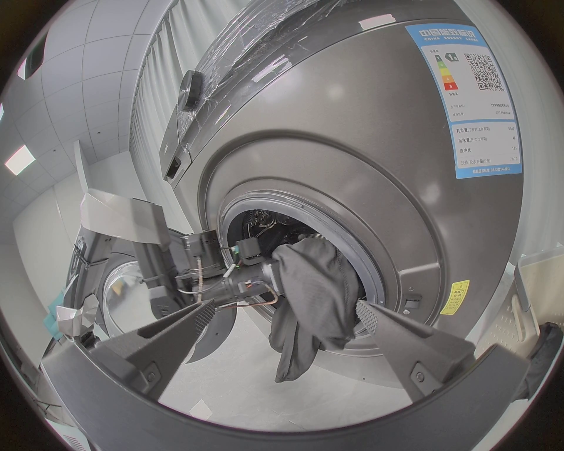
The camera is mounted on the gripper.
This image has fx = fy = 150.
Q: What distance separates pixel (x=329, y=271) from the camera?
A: Around 0.189 m.
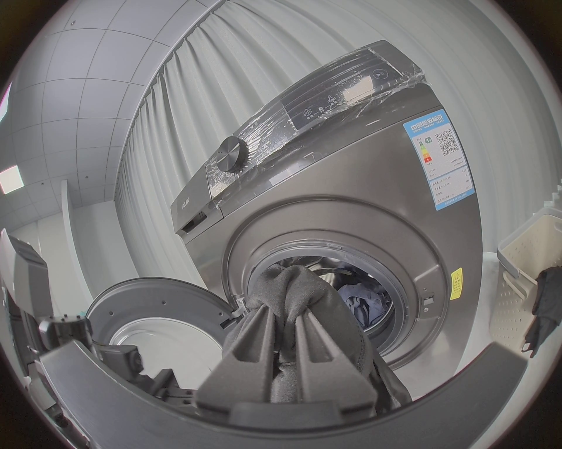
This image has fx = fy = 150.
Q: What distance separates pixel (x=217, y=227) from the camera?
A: Around 0.296 m.
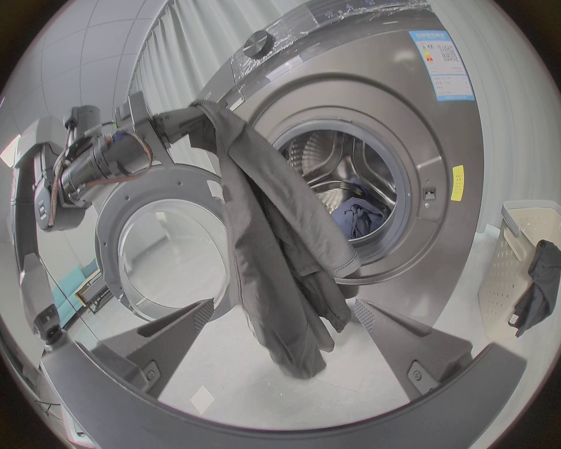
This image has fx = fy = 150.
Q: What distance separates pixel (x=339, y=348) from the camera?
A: Around 0.399 m.
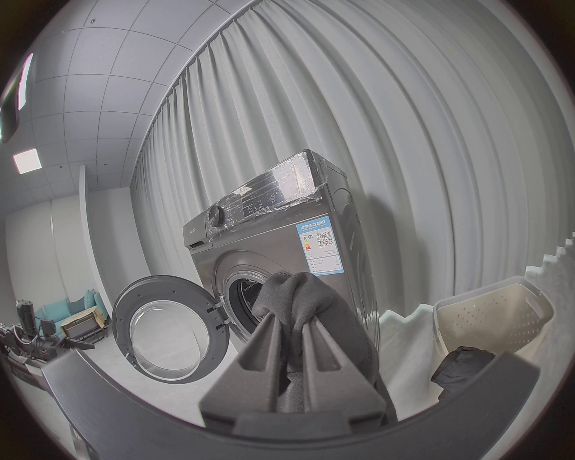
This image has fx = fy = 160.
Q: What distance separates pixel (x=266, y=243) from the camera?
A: Around 0.349 m.
